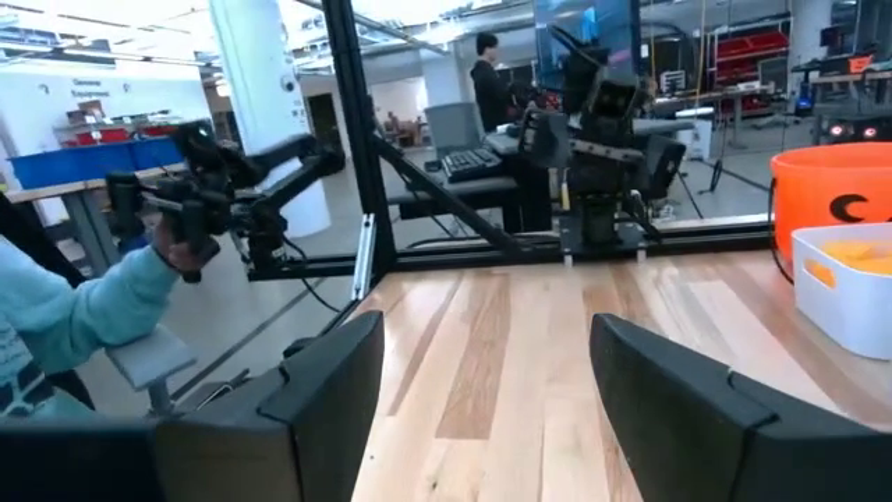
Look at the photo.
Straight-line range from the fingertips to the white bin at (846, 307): 0.448 m.
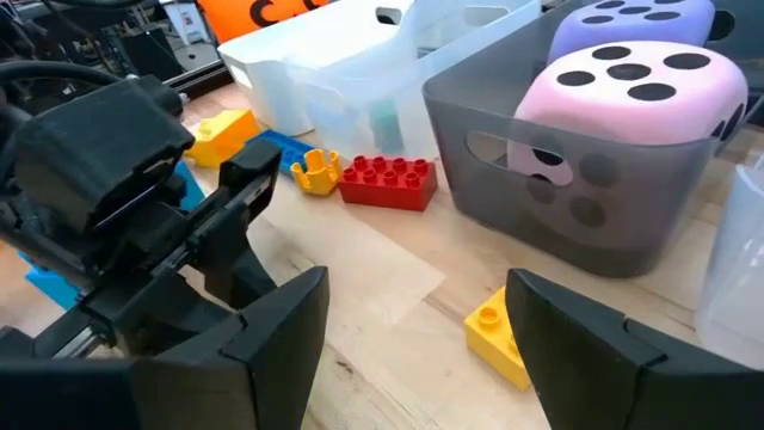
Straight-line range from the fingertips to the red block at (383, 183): 0.166 m.
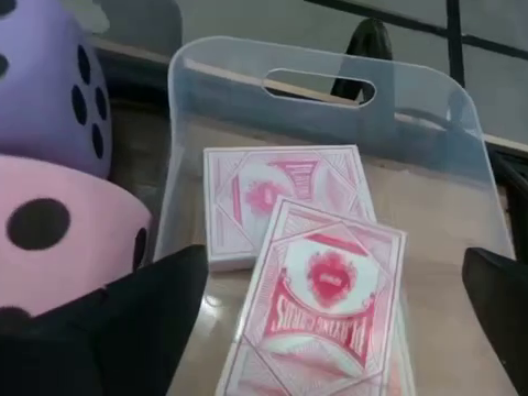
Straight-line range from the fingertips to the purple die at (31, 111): 0.122 m.
